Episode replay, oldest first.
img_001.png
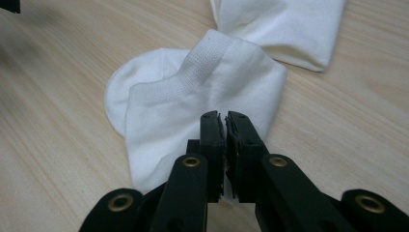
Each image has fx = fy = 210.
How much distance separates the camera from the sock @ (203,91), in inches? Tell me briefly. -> Roughly 3.8 inches from the viewpoint.
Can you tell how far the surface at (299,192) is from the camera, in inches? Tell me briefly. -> The surface at (299,192) sits about 2.1 inches away.
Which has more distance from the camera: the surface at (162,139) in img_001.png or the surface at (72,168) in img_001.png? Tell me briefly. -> The surface at (72,168) in img_001.png is the farther one.
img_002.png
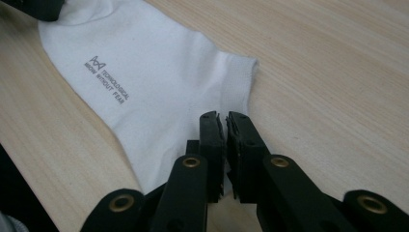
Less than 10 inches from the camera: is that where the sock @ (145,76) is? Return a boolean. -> true
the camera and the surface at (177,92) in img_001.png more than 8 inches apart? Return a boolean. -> false
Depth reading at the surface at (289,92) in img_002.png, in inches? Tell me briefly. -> Around 4.9 inches.
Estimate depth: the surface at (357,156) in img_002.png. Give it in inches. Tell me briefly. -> 4.2 inches from the camera.
